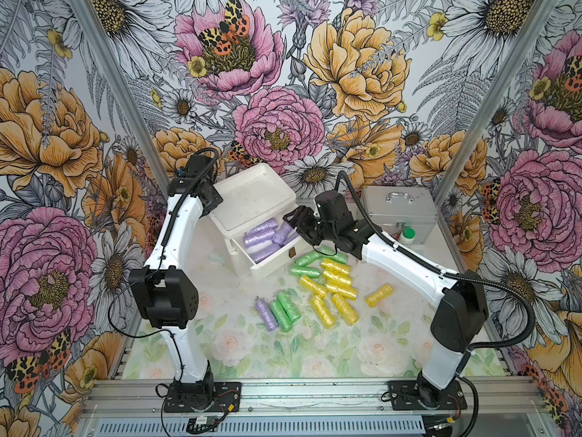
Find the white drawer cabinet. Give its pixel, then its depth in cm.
(243, 195), 93.3 cm
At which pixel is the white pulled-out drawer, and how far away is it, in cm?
(235, 243), 81.6 cm
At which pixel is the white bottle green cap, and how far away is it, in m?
(407, 237), 1.000 m
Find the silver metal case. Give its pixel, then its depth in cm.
(387, 206), 101.4 cm
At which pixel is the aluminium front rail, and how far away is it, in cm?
(294, 401), 75.5 cm
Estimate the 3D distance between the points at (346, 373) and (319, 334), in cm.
13.2
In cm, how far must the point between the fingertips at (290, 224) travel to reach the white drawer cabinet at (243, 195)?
21.7
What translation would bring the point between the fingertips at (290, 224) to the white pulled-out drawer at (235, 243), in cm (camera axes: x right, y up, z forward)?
-16.3, -5.8, -1.1
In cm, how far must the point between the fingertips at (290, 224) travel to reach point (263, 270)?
15.8
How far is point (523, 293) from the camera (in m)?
0.816
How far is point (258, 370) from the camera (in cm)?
80.2
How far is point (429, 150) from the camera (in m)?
1.090
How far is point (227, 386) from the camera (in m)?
0.768
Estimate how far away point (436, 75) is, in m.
0.876
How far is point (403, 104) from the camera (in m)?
0.947
